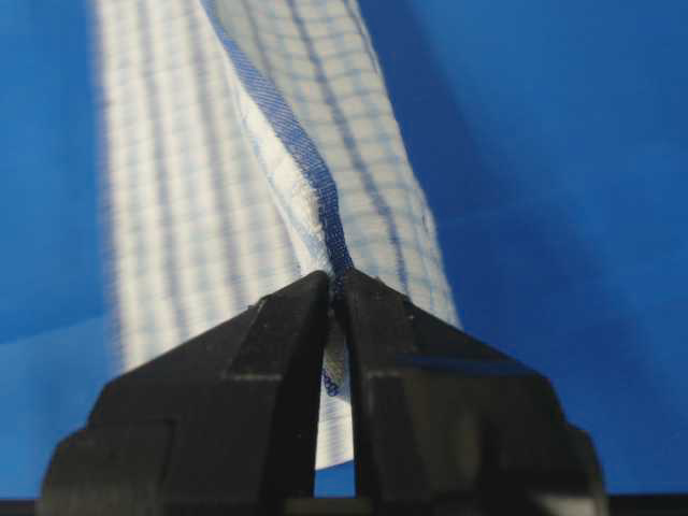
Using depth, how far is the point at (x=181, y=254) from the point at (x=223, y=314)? 0.036 m.
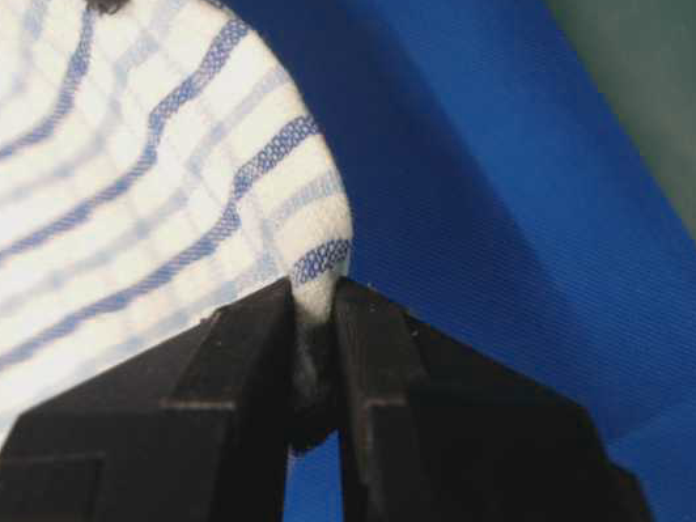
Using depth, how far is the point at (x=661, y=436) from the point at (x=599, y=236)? 0.055 m.
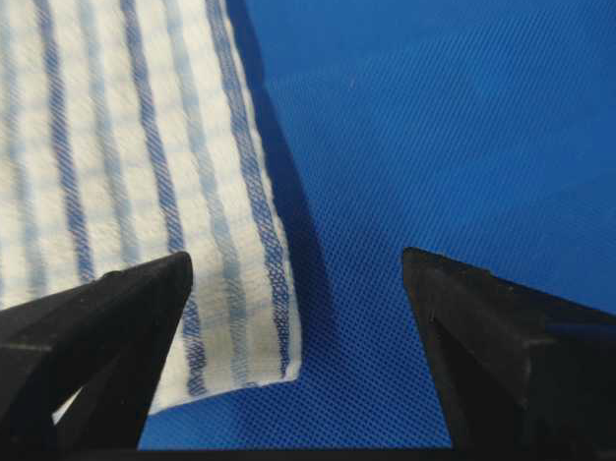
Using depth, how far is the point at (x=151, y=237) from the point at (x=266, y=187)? 0.035 m.
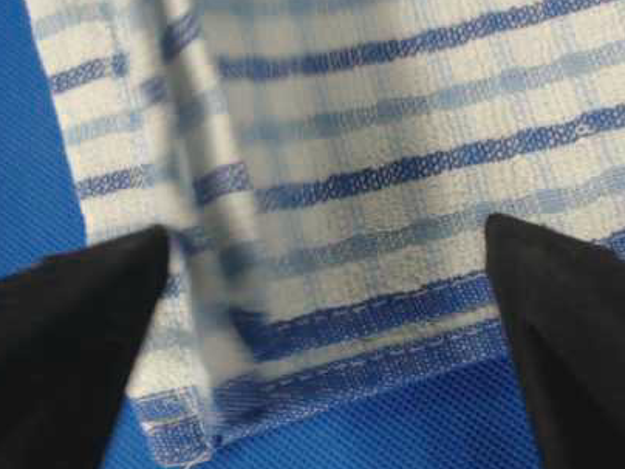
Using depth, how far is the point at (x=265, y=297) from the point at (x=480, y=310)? 0.042 m.
